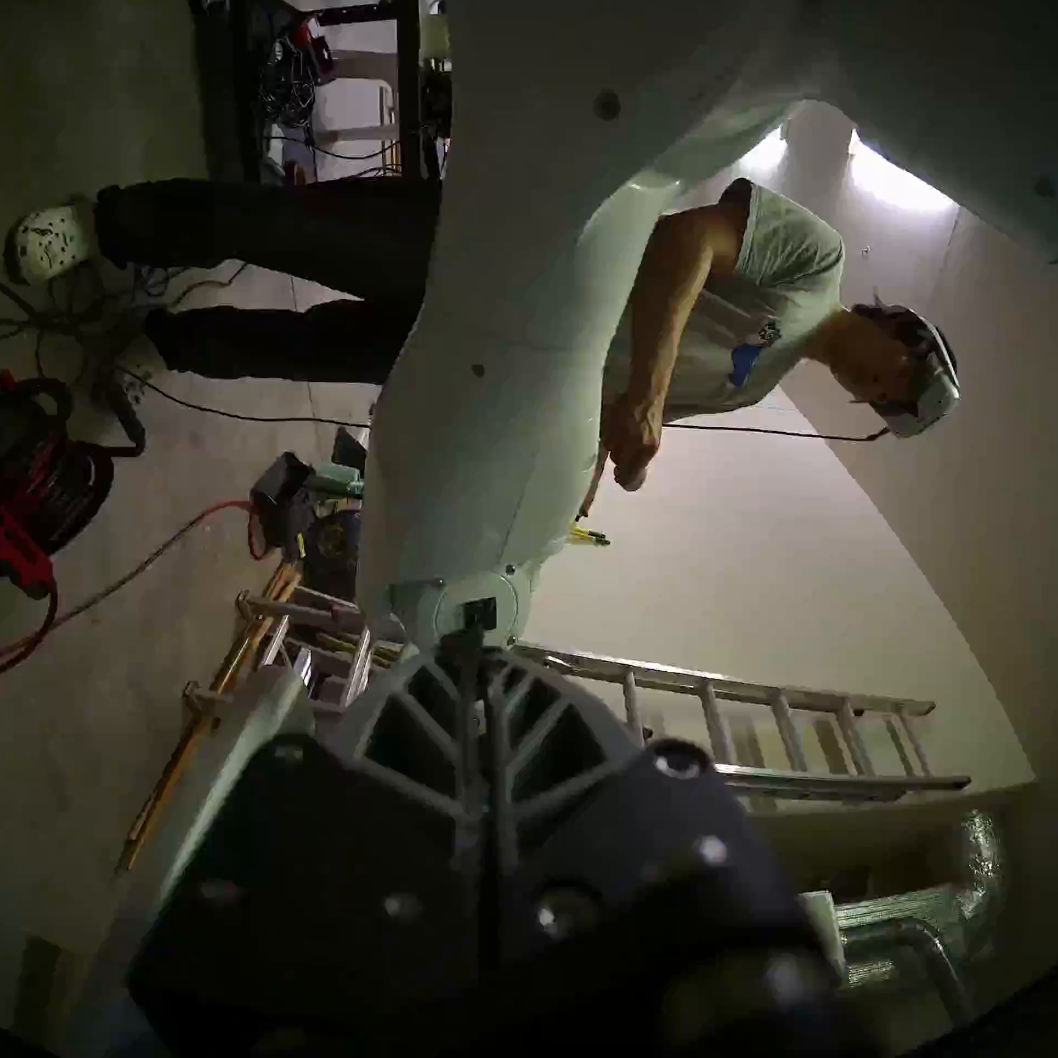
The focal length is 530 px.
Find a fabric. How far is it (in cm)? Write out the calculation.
Position in the image: (752, 319)
Edge pixels: (717, 412), (809, 211)
Span in pixels = √((809 - 717)² + (412 - 211)²) = 221 px
Actual span ≈ 43.0 cm
Distance = focal length · actual span / span in pixels = 530 · 43.0 / 221 = 103.1 cm
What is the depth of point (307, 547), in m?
2.253
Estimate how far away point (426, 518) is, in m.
0.265
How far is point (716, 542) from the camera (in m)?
2.723
